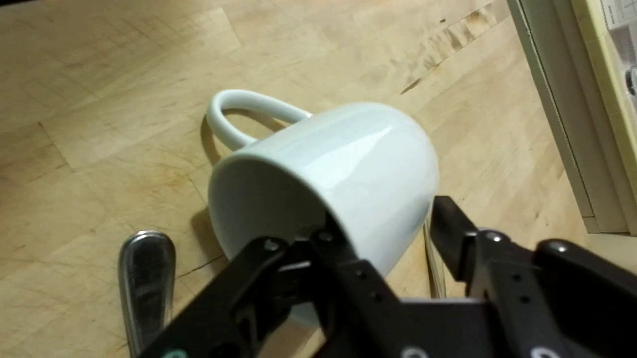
> Depth estimate for the metal utensil handle at (147,283), please. Answer in a sentence.
The camera is separated from the metal utensil handle at (147,283) by 16.0 centimeters.
> Distance from the mug at (378,164) to the metal utensil handle at (147,283)? Answer in a sentence.
The metal utensil handle at (147,283) and the mug at (378,164) sit about 11.2 centimeters from each other.
> What's nearer the camera in this picture, the mug at (378,164) or point (576,55)? Answer in a sentence.
Of the mug at (378,164) and point (576,55), nearest the camera position is the mug at (378,164).
> does point (203,243) sit closer to the lens than point (223,303) does
(yes/no)
No.
> I'd like to know the distance between point (212,229) and point (526,174). Answer in a sentence.
Going straight from point (212,229) to point (526,174) covers 36.3 centimeters.
